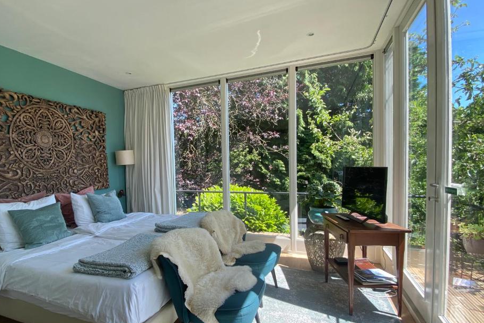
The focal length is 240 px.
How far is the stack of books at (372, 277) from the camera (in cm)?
219.3
